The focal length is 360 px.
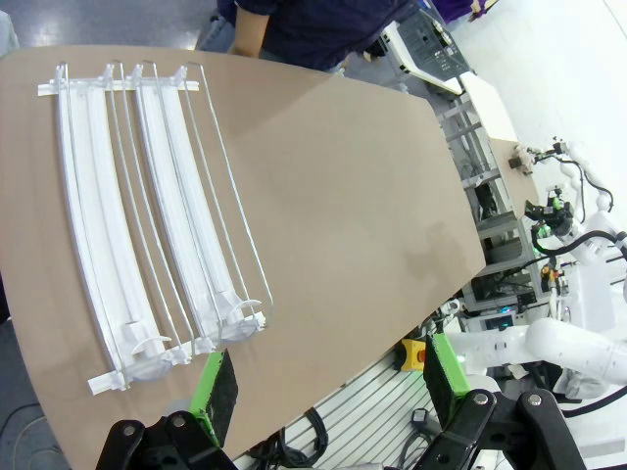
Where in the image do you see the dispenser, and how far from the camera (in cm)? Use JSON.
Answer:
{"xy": [148, 216], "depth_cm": 40.3}

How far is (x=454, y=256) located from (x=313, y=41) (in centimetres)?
65.8

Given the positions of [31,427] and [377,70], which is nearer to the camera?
[31,427]

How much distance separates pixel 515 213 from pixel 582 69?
93.03 inches

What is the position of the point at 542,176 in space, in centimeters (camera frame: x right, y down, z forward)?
(227.1, -63.8, 299.4)

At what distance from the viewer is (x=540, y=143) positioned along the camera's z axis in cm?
328.3

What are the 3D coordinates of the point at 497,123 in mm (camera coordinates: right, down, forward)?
(1403, -896, 2375)

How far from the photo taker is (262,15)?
587 millimetres

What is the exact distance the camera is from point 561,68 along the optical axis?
9.437ft

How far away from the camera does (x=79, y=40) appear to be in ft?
3.54

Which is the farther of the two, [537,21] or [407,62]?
[537,21]

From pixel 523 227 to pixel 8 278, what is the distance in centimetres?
251.9

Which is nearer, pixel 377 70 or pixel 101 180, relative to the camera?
pixel 101 180

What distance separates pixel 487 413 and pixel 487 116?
2663 millimetres

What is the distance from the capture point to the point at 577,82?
109.91 inches

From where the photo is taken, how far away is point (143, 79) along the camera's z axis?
431 millimetres

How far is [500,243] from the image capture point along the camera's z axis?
2552 mm

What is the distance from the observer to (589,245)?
2.653 ft
